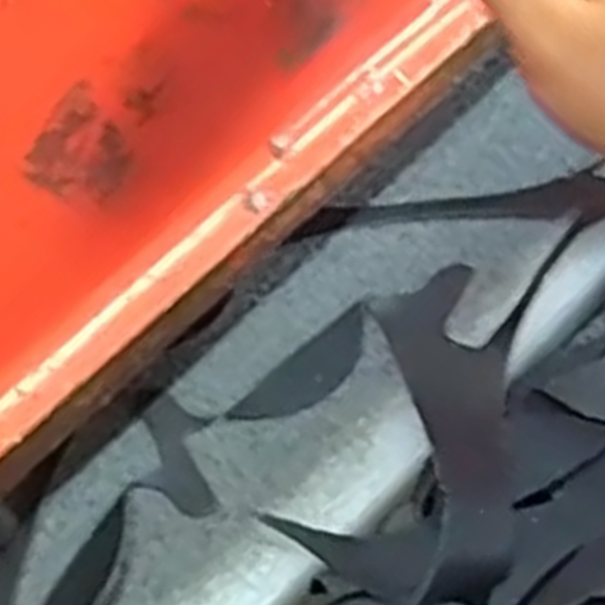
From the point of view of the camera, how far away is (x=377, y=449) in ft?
1.781

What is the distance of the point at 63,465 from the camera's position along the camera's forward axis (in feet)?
1.822

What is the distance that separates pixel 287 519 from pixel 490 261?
6.12 inches

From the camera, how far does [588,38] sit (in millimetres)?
406

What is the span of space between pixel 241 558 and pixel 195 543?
21mm

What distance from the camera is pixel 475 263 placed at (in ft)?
1.923

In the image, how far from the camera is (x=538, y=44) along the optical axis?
0.416 metres

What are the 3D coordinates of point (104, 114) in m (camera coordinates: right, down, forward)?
(-0.071, -0.067, 0.476)

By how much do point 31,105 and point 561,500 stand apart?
26.5 cm

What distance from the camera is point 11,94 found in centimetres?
44.1

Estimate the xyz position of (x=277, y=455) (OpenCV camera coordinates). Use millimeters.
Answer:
(-11, 66, 547)

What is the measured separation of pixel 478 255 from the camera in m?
0.588

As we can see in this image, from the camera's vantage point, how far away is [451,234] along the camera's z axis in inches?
23.47

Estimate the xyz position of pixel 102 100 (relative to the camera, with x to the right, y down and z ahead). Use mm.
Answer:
(-71, -72, 475)

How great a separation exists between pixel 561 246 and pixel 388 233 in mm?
82

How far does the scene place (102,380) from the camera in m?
0.526
